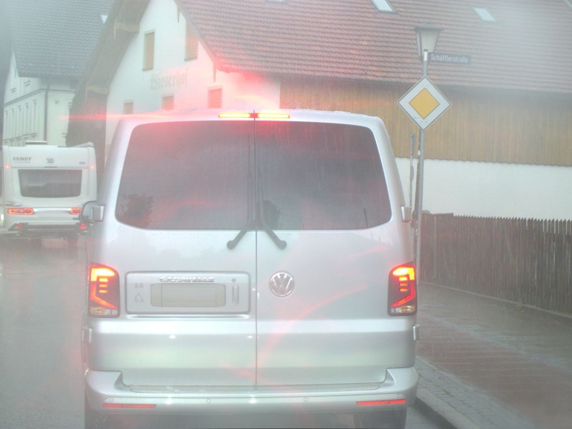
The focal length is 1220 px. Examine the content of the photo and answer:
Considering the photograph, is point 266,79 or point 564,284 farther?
point 266,79

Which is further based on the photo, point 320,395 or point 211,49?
point 211,49

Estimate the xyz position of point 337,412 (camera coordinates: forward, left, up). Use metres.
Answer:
(6.31, -0.27, -1.01)

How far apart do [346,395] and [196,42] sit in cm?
3350

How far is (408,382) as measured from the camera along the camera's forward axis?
6.30m

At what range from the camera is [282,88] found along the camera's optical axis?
35.0 meters

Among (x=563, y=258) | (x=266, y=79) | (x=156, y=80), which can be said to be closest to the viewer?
(x=563, y=258)

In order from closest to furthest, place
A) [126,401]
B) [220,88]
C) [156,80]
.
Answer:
[126,401] < [220,88] < [156,80]

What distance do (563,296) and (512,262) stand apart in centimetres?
156

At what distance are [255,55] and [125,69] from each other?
442 inches

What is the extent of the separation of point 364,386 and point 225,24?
100 feet

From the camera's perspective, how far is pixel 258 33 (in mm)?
36061

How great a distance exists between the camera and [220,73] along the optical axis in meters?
37.3

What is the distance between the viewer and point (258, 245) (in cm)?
631

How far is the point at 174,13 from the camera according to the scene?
40.8 meters

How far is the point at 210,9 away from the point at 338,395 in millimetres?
31373

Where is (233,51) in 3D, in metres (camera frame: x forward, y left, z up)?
(34.68, 1.48, 4.58)

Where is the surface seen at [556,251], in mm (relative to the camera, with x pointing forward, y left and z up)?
(13688, -3016, -406)

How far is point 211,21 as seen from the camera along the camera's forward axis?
1416 inches

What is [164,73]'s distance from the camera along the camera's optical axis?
41339 millimetres

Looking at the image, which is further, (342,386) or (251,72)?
(251,72)

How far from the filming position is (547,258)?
1391 centimetres

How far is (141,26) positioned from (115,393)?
123ft
